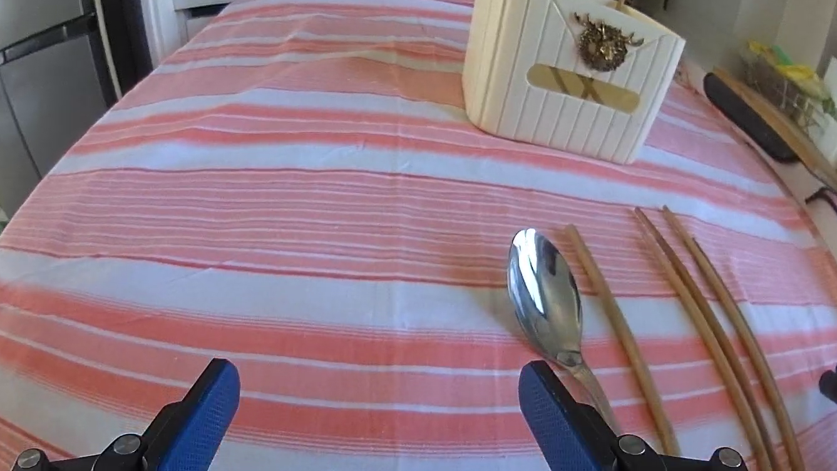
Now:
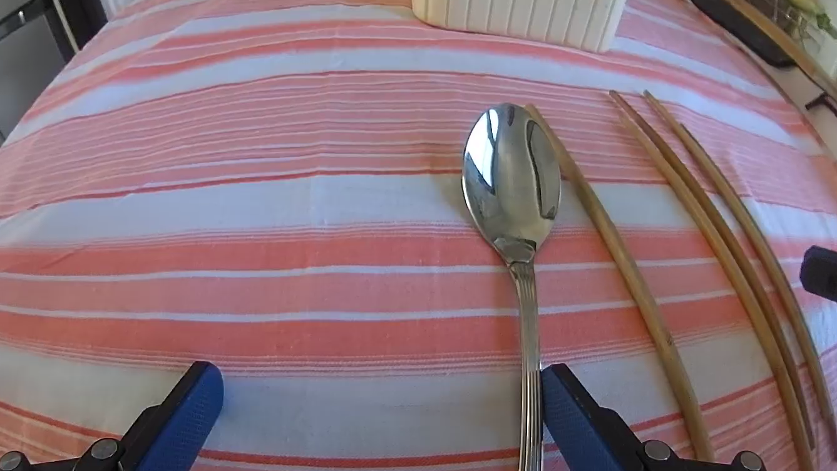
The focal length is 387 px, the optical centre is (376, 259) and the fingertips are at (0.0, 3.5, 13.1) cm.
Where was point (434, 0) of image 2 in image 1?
[490, 109]
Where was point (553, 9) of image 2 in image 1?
[592, 125]
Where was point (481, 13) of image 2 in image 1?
[529, 125]
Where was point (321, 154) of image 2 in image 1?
[398, 259]
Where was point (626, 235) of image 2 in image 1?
[642, 343]
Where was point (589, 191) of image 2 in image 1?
[614, 305]
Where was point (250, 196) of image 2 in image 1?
[336, 293]
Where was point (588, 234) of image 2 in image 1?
[612, 343]
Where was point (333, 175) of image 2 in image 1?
[410, 282]
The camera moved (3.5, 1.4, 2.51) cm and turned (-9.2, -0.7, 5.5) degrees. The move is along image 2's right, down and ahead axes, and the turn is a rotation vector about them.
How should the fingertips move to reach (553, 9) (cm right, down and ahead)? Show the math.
Match in image 1: (592, 125)
Lens distortion: too large to triangulate
Estimated depth ≈ 20.4 cm
Right of the camera ≈ 12.1 cm
Down from the camera ≈ -17.1 cm
From the fingertips = (right, down, depth) − fingertips = (12.1, -17.1, 20.4) − (0.0, 3.5, 13.1) = (12.1, -20.6, 7.3) cm
Would closing now pinch that exact spot? no
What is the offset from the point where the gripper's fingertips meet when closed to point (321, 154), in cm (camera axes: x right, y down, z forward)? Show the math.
Match in image 1: (398, 259)
Lens distortion: small
Without the rotation = (398, 259) rotated by (9.2, 0.7, -5.5) degrees = (400, 194)
Disparity in x = 400 − 321 = 79 px
Pixels from centre = 400 − 376 = 24 px
Depth = (focal length × move right − pixels from centre × move ahead) / disparity = (387 × 3.5 − 24 × 2.51) / 79 = (1354.5 − 60.24) / 79 = 1294.26 / 79 = 16.4 cm
Right of the camera ≈ -2.4 cm
Down from the camera ≈ -4.6 cm
From the fingertips = (right, down, depth) − fingertips = (-2.4, -4.6, 16.4) − (0.0, 3.5, 13.1) = (-2.4, -8.1, 3.3) cm
Would closing now pinch that exact spot? no
